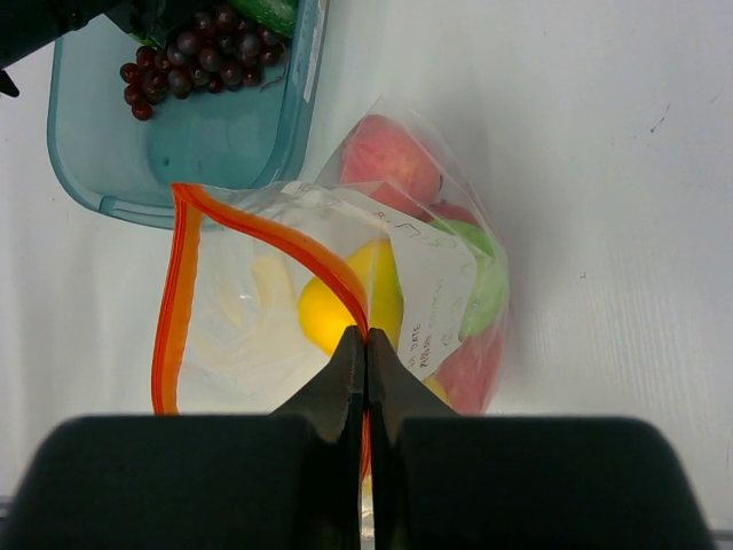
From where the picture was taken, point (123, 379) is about 48.6 centimeters away.
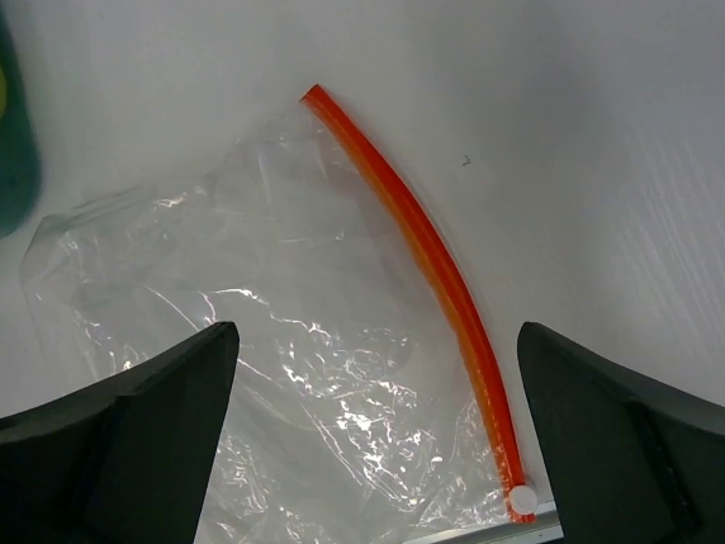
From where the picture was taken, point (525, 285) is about 25.0 centimeters away.
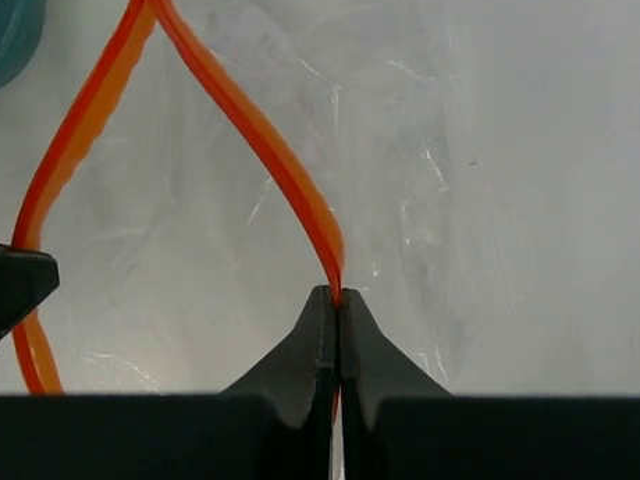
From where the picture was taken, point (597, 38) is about 34.4 centimeters away.
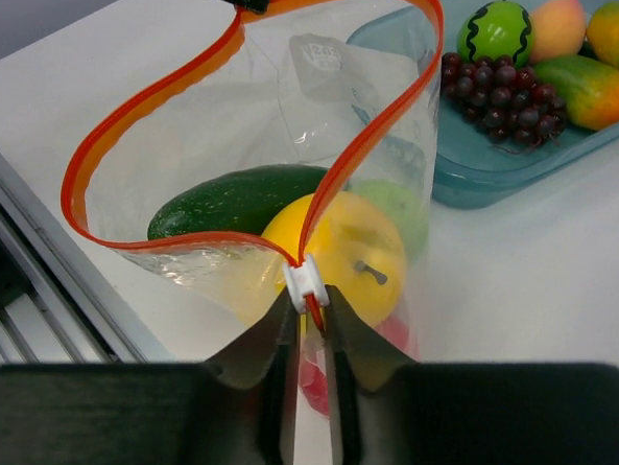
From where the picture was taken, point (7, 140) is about 49.1 centimeters away.
